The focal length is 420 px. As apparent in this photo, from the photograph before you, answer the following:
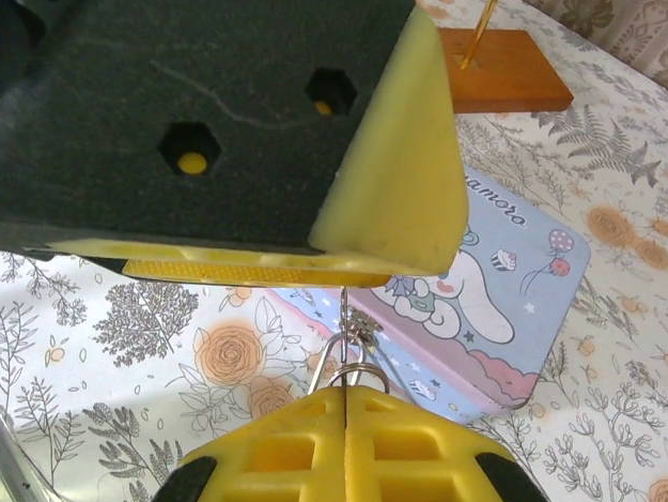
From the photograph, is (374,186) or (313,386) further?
(313,386)

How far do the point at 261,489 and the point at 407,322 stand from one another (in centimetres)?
15.7

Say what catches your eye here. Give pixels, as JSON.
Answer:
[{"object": "slender silvery metal key", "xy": [344, 313]}]

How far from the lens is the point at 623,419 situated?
27.6 cm

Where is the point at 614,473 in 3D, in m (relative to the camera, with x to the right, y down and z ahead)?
(0.175, 0.139, 0.257)

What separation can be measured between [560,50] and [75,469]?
0.626 m

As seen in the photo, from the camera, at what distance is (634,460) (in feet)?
0.862

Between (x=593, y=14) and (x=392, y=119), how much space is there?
646 millimetres

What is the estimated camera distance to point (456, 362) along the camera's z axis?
0.661ft

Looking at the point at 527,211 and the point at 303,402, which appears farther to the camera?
the point at 527,211

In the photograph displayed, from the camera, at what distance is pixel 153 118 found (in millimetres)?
42

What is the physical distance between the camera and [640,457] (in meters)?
0.265

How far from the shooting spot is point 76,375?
0.796ft

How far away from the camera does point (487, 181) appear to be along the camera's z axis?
266mm

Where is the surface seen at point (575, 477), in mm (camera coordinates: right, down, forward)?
(148, 139, 252)

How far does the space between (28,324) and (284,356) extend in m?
0.157

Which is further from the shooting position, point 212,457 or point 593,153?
point 593,153

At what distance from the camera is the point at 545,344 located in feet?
0.698
